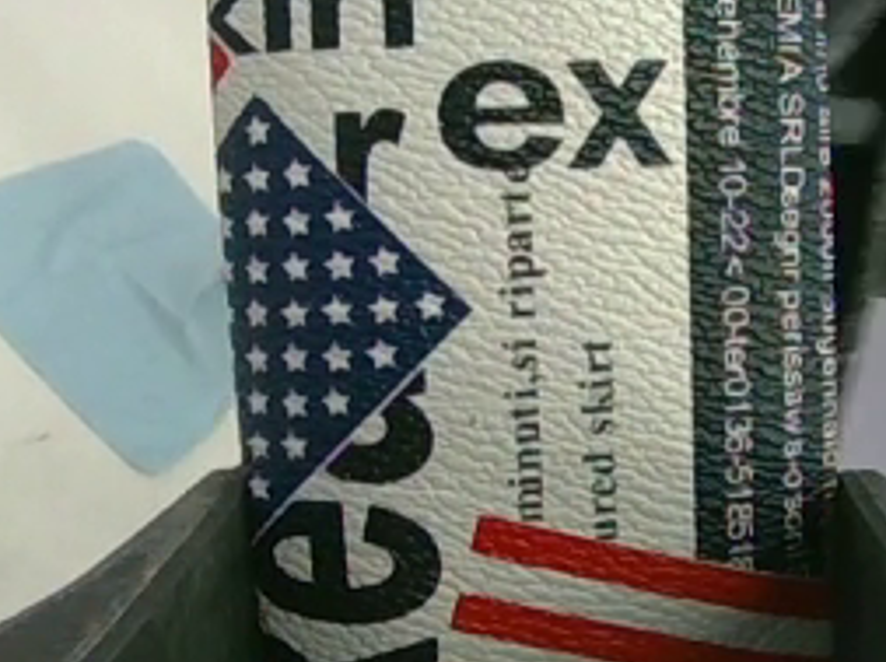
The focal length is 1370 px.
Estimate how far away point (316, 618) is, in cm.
11.9
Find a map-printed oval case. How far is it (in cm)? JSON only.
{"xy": [516, 12], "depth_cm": 11.9}
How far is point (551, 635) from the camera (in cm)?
12.7
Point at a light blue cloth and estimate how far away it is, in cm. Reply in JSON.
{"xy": [85, 257], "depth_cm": 56.0}
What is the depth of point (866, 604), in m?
0.102
